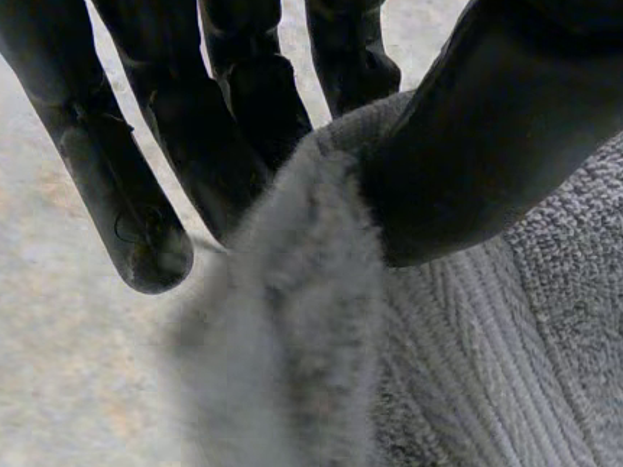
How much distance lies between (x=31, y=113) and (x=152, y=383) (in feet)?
1.078

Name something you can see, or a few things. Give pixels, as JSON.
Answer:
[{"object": "towel", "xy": [552, 408]}]

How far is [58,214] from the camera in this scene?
2.068 feet

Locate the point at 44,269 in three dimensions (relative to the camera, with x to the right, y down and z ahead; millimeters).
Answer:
(-289, 40, 615)

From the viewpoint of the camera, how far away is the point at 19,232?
61.3 centimetres

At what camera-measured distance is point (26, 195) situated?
2.042ft

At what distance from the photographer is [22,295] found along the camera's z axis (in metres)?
0.603

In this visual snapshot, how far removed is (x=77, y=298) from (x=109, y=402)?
0.120m

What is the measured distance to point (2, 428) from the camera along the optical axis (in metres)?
0.572

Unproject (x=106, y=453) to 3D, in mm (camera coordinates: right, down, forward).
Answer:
(-224, 239, 602)

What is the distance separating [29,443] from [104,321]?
0.146 metres

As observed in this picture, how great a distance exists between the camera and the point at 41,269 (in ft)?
2.013

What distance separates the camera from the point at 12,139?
0.628 metres

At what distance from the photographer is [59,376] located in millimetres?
601
